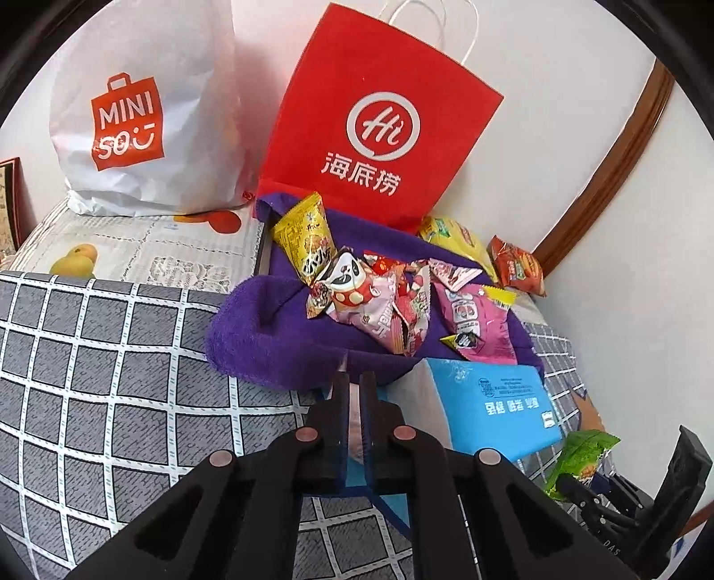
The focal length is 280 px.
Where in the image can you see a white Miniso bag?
(134, 121)

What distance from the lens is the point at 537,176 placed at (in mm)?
434

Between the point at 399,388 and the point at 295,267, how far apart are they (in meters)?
0.141

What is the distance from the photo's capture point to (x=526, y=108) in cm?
31.2

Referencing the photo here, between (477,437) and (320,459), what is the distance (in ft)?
0.417

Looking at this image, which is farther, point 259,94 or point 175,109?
point 259,94

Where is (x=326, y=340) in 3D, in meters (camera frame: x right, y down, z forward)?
(-0.021, 0.024, 0.217)

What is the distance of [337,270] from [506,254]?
1.527 ft

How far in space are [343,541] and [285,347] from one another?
0.129 meters

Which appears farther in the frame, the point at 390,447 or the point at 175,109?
the point at 175,109

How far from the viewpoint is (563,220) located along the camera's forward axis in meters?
0.527

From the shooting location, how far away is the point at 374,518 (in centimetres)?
14.2

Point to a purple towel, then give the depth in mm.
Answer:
[255, 330], 160 mm

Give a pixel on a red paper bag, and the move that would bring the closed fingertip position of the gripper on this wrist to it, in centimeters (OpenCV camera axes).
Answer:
[379,121], offset (3.0, -24.1, 11.8)

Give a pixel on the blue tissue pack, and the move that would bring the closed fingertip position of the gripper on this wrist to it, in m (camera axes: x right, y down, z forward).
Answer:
(491, 411), offset (0.097, 0.035, 0.034)

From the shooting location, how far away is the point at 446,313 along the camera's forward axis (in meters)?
0.278

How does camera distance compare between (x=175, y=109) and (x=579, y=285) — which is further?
(x=579, y=285)

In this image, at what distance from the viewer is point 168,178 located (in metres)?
0.207

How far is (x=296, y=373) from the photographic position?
0.169 meters

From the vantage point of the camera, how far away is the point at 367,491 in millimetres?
155

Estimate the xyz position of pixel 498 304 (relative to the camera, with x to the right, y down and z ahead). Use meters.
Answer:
(0.160, -0.006, 0.273)
